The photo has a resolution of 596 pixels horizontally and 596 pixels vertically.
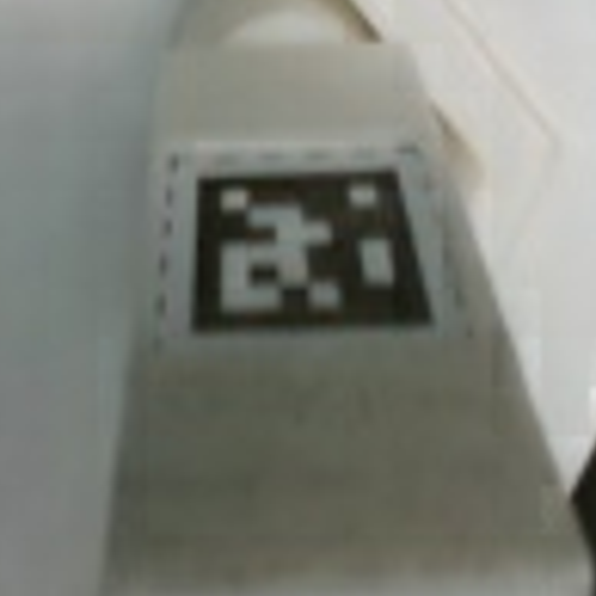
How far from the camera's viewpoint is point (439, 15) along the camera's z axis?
12.1 centimetres

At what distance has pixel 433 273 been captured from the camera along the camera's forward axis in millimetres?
81

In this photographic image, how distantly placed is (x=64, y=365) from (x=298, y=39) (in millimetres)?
56

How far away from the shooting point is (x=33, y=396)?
6.17 inches

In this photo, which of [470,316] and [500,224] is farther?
[500,224]

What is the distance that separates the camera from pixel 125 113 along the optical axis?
14.7 cm

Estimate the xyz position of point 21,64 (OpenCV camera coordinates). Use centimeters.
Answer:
(-4.2, -2.0, 14.4)

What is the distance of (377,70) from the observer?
119 mm

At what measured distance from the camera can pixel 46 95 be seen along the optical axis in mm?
145

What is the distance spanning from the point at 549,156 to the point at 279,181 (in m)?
0.050

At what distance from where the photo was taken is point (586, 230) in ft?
0.424

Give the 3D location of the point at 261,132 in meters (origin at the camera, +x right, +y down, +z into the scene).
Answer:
(-0.004, -0.009, 0.095)

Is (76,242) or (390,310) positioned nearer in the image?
(390,310)

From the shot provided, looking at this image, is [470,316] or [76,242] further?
[76,242]

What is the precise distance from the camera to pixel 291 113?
0.322ft

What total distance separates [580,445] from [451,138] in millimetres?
32

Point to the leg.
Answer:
(322, 476)

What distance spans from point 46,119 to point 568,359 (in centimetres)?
7.9
